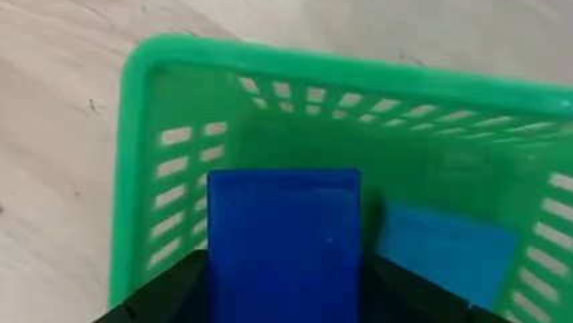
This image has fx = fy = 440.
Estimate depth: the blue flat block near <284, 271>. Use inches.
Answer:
approx. 3.7 inches
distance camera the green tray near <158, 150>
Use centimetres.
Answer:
approx. 9.6 centimetres
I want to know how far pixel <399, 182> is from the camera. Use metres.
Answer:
approx. 0.138 metres
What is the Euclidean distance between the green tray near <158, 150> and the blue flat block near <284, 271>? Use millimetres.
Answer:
approx. 39 millimetres
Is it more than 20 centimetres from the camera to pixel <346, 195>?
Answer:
no
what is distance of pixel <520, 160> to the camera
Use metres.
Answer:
approx. 0.136 metres
